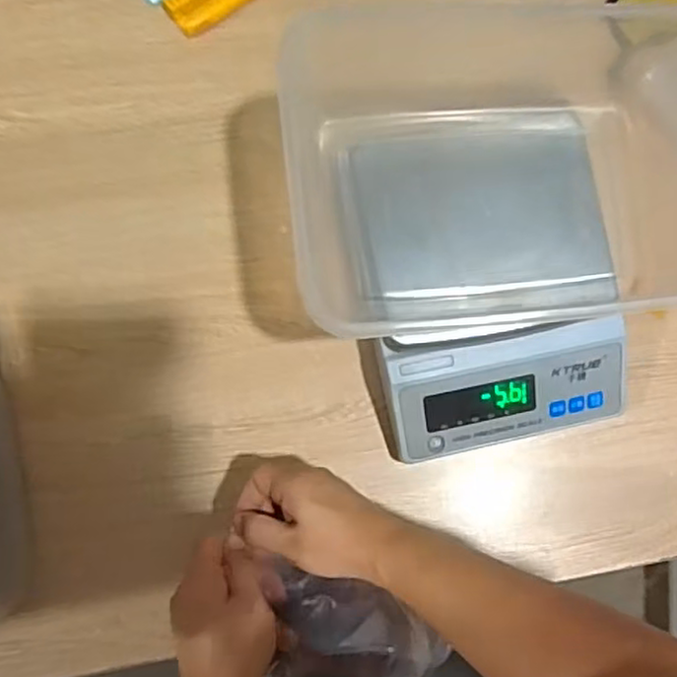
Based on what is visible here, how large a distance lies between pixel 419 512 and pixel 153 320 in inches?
10.04

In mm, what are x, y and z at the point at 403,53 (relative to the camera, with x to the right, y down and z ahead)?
(57, -229, 598)

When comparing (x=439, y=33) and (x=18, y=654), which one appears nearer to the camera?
(x=18, y=654)

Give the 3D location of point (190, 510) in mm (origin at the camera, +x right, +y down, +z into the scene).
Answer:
(-111, 135, 542)

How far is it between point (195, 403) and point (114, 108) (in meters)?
0.231

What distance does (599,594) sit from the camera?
1178 millimetres

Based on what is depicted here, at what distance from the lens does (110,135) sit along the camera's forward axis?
57.7 cm

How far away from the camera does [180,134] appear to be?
57.8 cm

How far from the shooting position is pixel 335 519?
42.6 centimetres

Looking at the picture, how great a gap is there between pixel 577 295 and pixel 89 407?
37.2 centimetres

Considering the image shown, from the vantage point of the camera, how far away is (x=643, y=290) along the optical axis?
19.55 inches

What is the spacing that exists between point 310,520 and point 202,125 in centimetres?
32.3

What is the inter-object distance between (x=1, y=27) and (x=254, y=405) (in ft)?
1.104

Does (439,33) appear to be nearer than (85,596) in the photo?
No

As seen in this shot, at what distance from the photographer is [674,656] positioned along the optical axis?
0.282m

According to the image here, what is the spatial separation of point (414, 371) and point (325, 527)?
13.5 cm

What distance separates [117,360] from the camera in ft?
1.824

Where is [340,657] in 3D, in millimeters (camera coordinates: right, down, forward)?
(2, 211, 441)

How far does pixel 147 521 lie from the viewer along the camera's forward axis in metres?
0.542

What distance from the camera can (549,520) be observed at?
1.782ft
